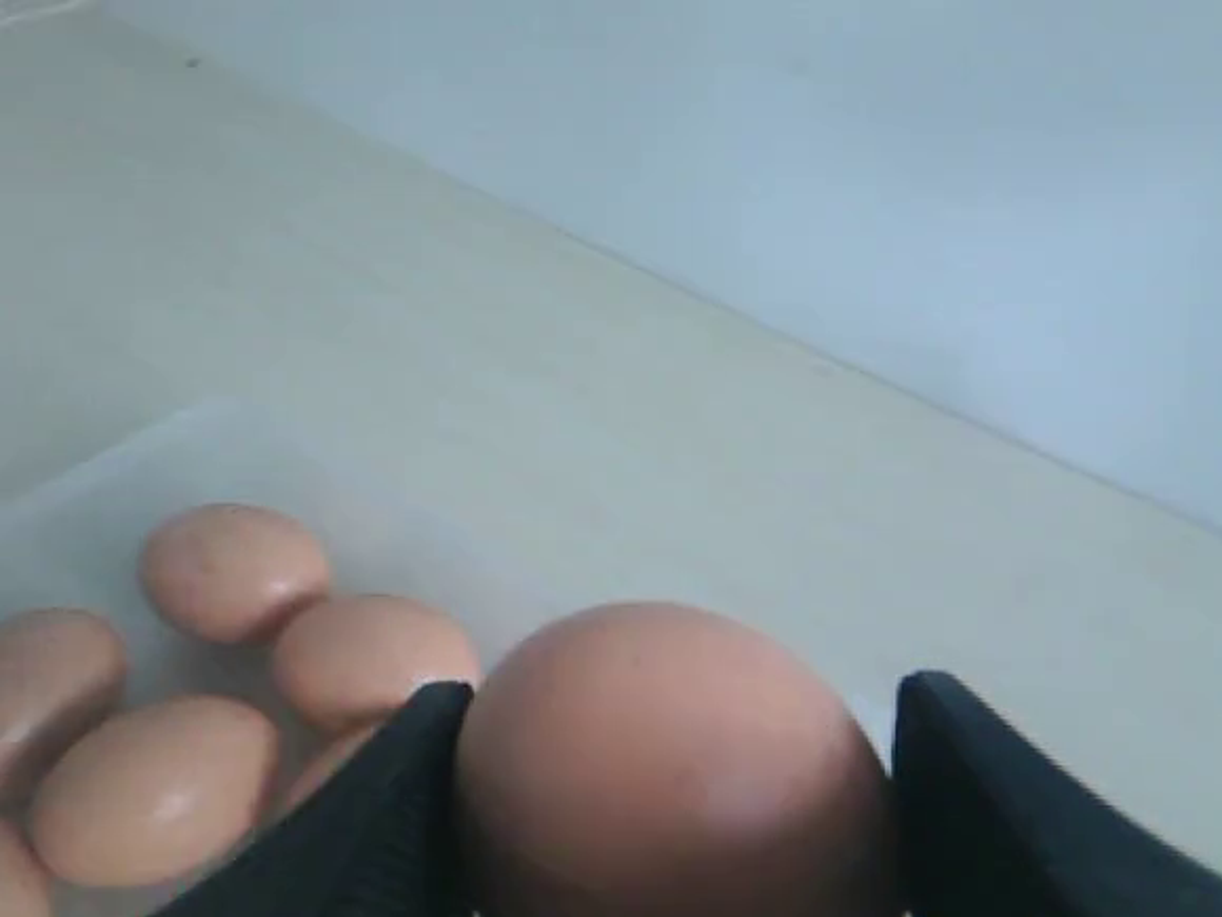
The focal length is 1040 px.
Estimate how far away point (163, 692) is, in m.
0.318
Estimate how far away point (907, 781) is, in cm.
11.1
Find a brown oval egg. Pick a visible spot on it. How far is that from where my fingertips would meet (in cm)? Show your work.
Where the fingertips would meet: pixel (683, 757), depth ≈ 12.0 cm
Brown oval egg: pixel (681, 837), depth ≈ 9.5 cm
Forward = object depth − fingertip depth = 9.5 − 12.0 = -2.5 cm
Right of the fingertips ≈ -0.1 cm
Down from the fingertips ≈ 0.0 cm
Straight-line distance = √(forward² + right² + down²) = √((-2.5)² + (-0.1)² + 0.0²) = 2.5 cm
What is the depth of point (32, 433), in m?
0.398
